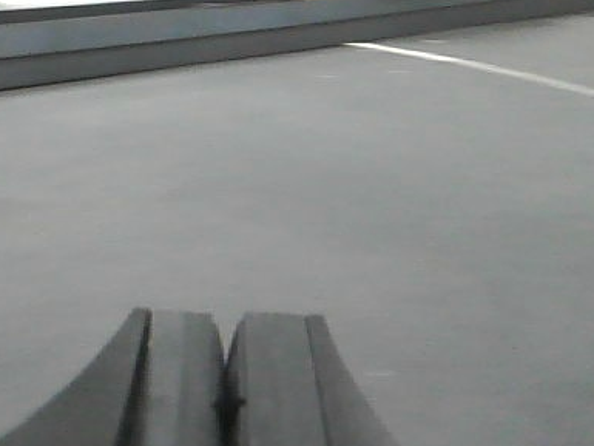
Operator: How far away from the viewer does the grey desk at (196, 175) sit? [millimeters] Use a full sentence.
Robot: Seen from the camera, the grey desk at (196, 175) lies at a depth of 694 mm.
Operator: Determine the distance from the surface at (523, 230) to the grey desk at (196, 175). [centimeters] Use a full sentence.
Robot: The Euclidean distance from the surface at (523, 230) to the grey desk at (196, 175) measures 27.7 cm.
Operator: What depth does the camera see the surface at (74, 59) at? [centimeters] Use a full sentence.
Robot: In camera coordinates, the surface at (74, 59) has a depth of 105.5 cm.
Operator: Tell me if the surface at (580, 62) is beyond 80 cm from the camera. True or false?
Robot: true
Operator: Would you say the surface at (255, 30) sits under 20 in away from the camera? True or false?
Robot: false
